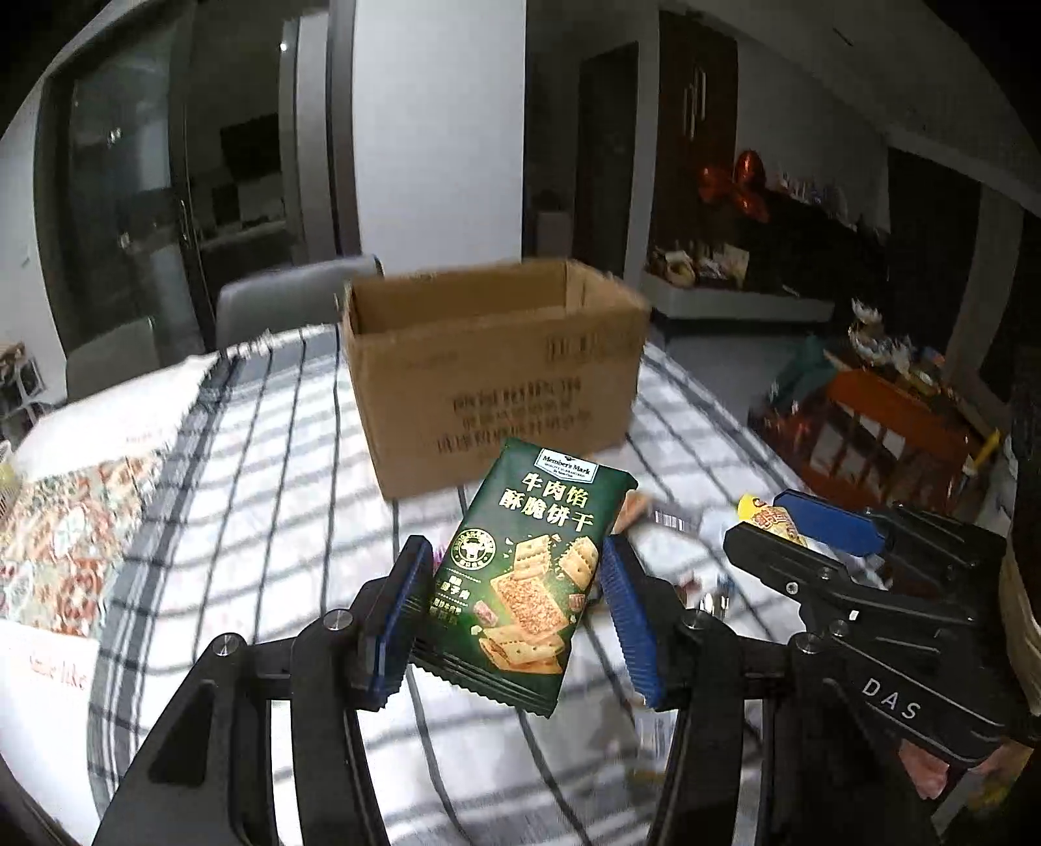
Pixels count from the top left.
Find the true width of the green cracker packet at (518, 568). 0.043 m
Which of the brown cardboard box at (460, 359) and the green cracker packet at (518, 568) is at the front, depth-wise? The green cracker packet
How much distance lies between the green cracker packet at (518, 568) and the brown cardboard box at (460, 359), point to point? 0.182 m
